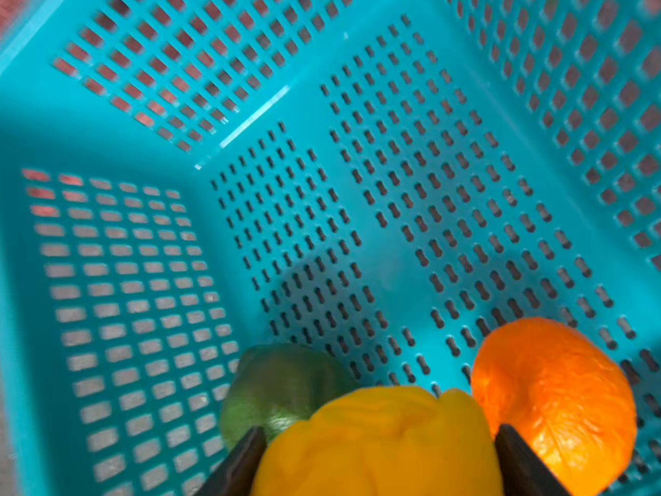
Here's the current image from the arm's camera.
Looking at this photo, what's the depth of the basket at column 128, row 281? Answer in a sentence.
The basket at column 128, row 281 has a depth from the camera of 7.6 in.

What's the depth of the spot at column 66, row 375 in this frame? Answer in a sentence.
The image puts the spot at column 66, row 375 at a depth of 6.1 in.

What's the spatial distance between the spot at column 339, row 333 and the basket at column 128, row 281? Answer in a sentence.
distance from the spot at column 339, row 333 to the basket at column 128, row 281 is roughly 4.4 in

Depth of the spot at column 339, row 333 from the viewer? Answer in a sentence.
The spot at column 339, row 333 is at a depth of 7.9 in.

Is the spot at column 476, row 478 nearer the camera than the spot at column 640, row 227, or is it the reverse? Answer in a sentence.
The spot at column 476, row 478 and the spot at column 640, row 227 differ in depth, and the closer of them is the spot at column 476, row 478.

How far from the spot at column 471, row 58 is the spot at column 162, row 164? Answer in a sentence.
The vector from the spot at column 162, row 164 to the spot at column 471, row 58 has a length of 8.0 in.

Is it the case that the spot at column 633, row 413 is closer to the camera than the spot at column 162, row 164?
Yes.

